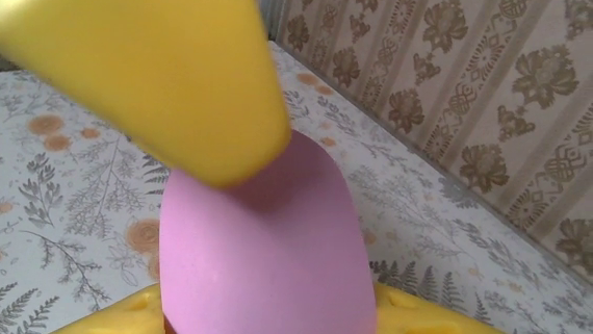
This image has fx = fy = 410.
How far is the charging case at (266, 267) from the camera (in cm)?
7.9
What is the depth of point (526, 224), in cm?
50.4
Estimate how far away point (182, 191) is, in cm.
8.4
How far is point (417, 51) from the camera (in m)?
0.58
